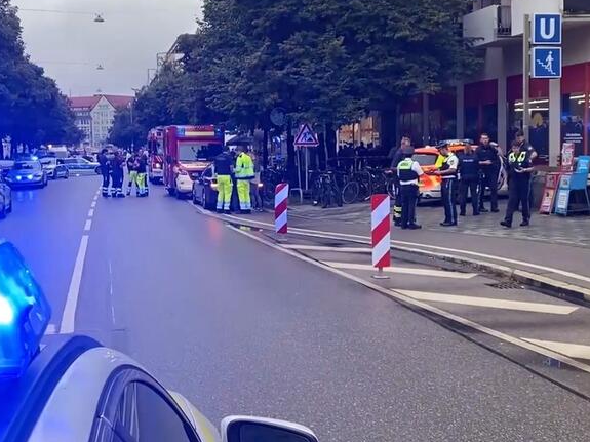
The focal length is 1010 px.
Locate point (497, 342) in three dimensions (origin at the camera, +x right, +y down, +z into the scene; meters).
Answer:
(1.91, 1.14, 9.64)

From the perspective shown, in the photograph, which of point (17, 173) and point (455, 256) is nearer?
point (455, 256)

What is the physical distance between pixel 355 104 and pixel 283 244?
13521 mm

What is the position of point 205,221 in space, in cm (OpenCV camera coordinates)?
(-237, 0, 2688)

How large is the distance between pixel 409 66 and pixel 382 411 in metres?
27.2

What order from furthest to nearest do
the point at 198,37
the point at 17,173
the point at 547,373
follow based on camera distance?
the point at 17,173 → the point at 198,37 → the point at 547,373

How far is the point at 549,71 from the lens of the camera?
21097mm

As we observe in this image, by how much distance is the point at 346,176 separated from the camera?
31.7 m

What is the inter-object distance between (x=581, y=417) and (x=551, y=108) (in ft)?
89.8

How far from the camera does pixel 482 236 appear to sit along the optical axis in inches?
760

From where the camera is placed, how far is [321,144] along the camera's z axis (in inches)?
1445

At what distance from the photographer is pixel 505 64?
121 ft

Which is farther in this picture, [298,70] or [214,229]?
[298,70]

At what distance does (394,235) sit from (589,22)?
13.2 meters

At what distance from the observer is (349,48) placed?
110ft

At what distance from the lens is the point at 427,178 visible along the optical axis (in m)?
27.7

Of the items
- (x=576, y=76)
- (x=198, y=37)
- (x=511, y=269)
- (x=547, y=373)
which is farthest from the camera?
(x=198, y=37)

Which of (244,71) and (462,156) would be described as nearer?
(462,156)

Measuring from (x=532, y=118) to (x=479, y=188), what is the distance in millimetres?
10889

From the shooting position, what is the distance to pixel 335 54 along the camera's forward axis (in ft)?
104

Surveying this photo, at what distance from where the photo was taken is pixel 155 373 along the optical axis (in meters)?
8.22

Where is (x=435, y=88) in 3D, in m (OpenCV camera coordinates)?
(4.71, -4.44, 34.17)

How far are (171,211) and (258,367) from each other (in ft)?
75.3
